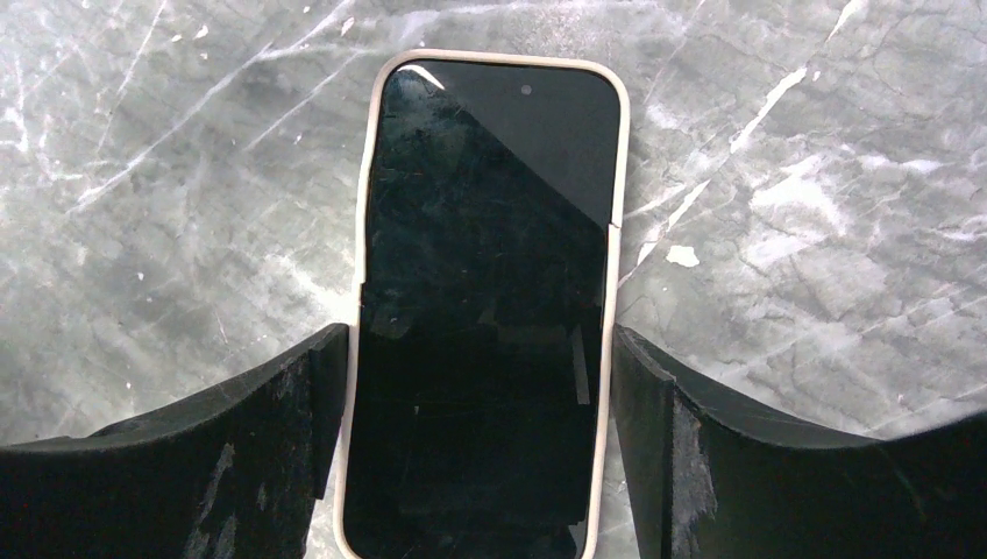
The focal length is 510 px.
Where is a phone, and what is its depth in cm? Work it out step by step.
Position in the image: (491, 195)
Edges: (360, 301), (612, 320)
Size in pixels = √((612 − 360)² + (320 − 301)²) = 253 px
Real size ≈ 7.2 cm
Depth = focal length × real size ÷ size in pixels = 510 × 7.2 ÷ 253 = 14.5 cm
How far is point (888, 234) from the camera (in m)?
0.136
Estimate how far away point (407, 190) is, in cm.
14.5
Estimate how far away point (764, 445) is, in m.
0.061
